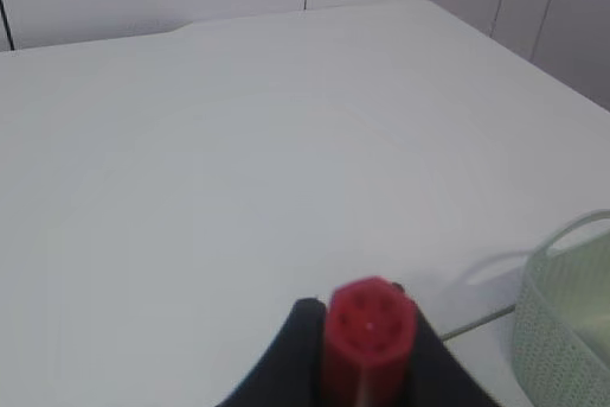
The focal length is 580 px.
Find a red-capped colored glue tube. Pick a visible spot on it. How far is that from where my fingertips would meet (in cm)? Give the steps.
Where the fingertips would meet: at (356, 343), depth ≈ 12.0 cm
Red-capped colored glue tube: at (370, 328), depth ≈ 7.8 cm
Forward = object depth - fingertip depth = 7.8 - 12.0 = -4.2 cm
Right of the fingertips ≈ 0.1 cm
Down from the fingertips ≈ -1.3 cm
Straight-line distance = sqrt(forward^2 + right^2 + down^2) = sqrt((-4.2)^2 + 0.1^2 + (-1.3)^2) = 4.4 cm
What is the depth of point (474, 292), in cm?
46.5
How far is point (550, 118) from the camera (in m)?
0.696
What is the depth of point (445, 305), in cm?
45.1
